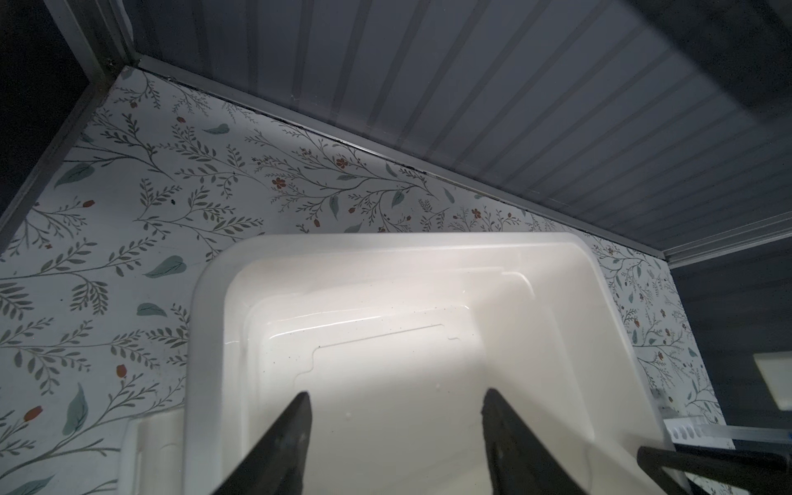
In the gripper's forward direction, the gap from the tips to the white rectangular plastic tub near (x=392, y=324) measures 19.8cm.
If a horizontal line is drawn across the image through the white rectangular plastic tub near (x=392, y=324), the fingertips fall below it.
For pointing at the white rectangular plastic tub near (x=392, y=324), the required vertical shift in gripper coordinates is down.
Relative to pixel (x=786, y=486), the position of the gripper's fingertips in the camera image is higher.
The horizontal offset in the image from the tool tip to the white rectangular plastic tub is 0.2cm to the left.
